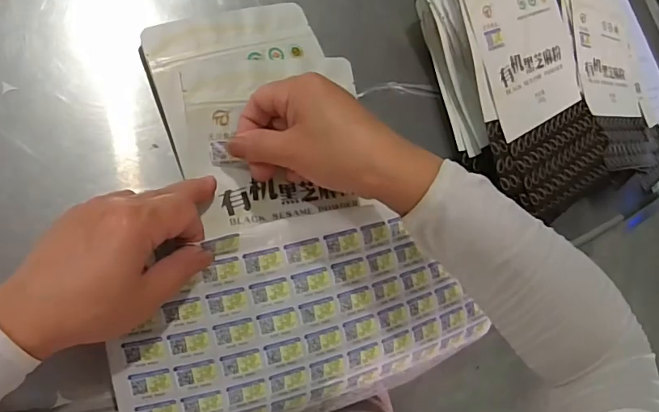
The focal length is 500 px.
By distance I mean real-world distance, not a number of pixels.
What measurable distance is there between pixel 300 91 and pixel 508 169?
22.3cm

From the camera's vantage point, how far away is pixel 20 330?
7.59 inches

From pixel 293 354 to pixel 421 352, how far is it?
11.0cm

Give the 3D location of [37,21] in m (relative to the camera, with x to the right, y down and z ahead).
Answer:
(-0.201, -0.132, 0.291)

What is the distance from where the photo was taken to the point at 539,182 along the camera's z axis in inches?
17.07

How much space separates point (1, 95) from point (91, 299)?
0.17 meters

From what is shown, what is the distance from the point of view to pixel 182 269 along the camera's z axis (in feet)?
0.86

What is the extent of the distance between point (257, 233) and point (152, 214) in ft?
0.28

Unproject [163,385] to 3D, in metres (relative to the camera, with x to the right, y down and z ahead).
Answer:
(-0.092, 0.108, 0.270)

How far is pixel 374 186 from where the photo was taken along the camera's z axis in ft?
0.91

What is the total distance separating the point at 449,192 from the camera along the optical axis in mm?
271

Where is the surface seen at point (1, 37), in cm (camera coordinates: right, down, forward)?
(-22.4, -11.8, 27.8)

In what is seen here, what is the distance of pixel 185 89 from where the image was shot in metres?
0.32

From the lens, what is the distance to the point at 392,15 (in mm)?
447

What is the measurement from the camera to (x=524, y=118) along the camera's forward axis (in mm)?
436

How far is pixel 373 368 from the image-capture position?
0.34 m

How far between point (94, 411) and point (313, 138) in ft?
0.70
